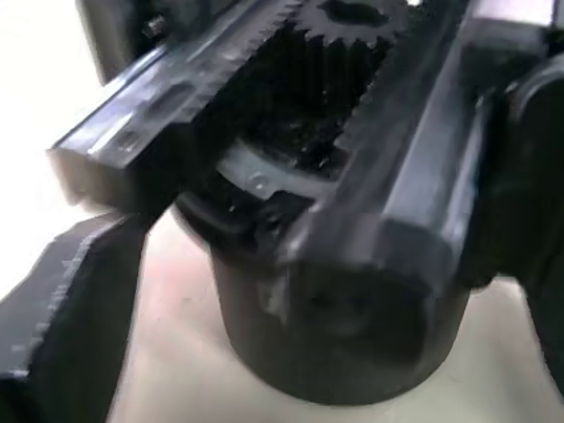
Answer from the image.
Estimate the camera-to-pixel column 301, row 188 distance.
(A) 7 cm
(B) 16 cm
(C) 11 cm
A

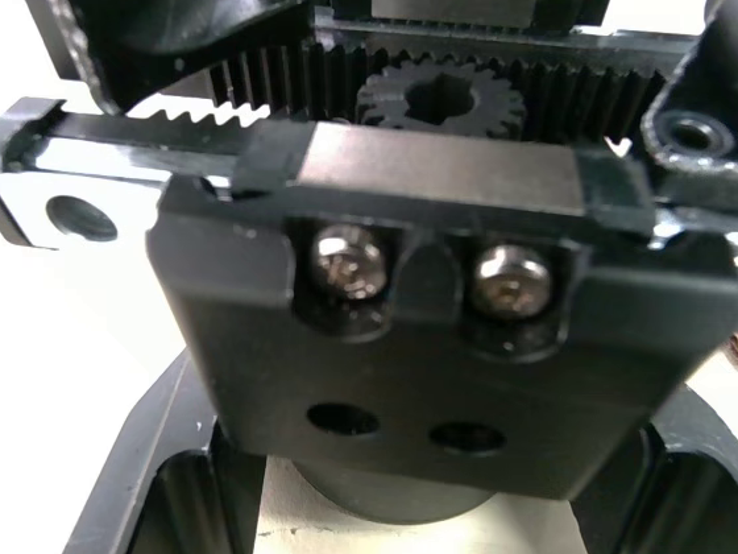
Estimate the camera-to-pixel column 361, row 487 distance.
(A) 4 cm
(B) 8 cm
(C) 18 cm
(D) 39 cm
B

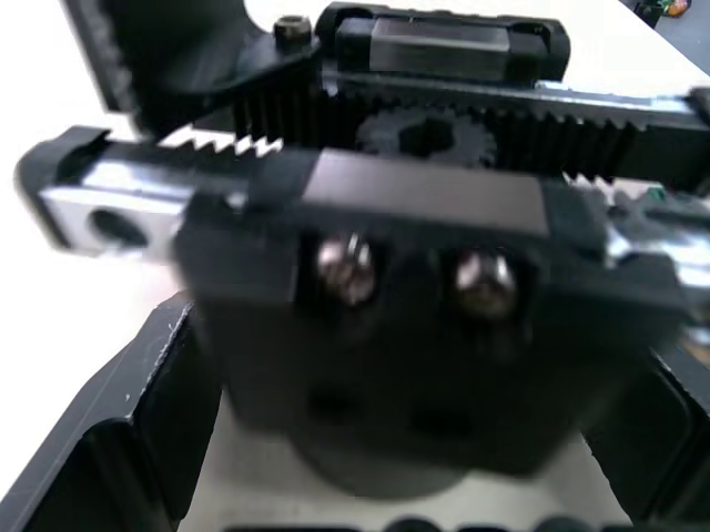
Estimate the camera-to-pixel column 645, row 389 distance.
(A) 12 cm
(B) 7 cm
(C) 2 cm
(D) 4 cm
B

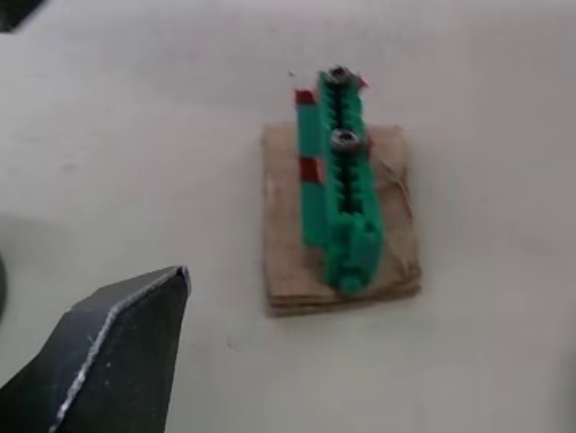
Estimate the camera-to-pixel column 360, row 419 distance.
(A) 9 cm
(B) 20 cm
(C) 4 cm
A

